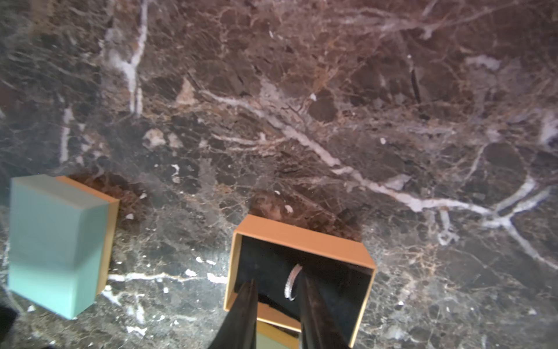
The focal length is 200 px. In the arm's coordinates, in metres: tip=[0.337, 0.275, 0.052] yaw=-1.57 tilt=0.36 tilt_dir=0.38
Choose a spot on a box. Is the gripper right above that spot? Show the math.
Box: at (272, 245)
Going straight down, the gripper lands at: (281, 268)
Error right in the image ≈ -0.005 m
Error up in the image ≈ 0.012 m
Image right, in the arm's axes = (cos(yaw), sin(yaw)) = (cos(-1.57), sin(-1.57)) = (0.001, -1.000)
Image up, in the arm's axes = (-sin(yaw), cos(yaw)) = (1.000, 0.001)
Move = error right × image right + error up × image up = -0.005 × (0.001, -1.000) + 0.012 × (1.000, 0.001) = (0.012, 0.005) m
New position = tip + move = (0.337, 0.275) + (0.012, 0.005) = (0.349, 0.280) m
Length of the move = √(0.012² + 0.005²) = 0.013 m
Lined up (within 0.02 m)? 0.013 < 0.02, so yes
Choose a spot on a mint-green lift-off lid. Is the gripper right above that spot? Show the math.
Mint-green lift-off lid: at (57, 216)
Going straight down, the gripper lands at: (281, 268)
Error right in the image ≈ -0.137 m
Error up in the image ≈ 0.025 m
Image right, in the arm's axes = (cos(yaw), sin(yaw)) = (cos(-1.57), sin(-1.57)) = (0.001, -1.000)
Image up, in the arm's axes = (-sin(yaw), cos(yaw)) = (1.000, 0.001)
Move = error right × image right + error up × image up = -0.137 × (0.001, -1.000) + 0.025 × (1.000, 0.001) = (0.025, 0.137) m
New position = tip + move = (0.337, 0.275) + (0.025, 0.137) = (0.362, 0.412) m
Length of the move = √(0.025² + 0.137²) = 0.139 m
Lined up (within 0.02 m)? 0.139 ≥ 0.02, so no
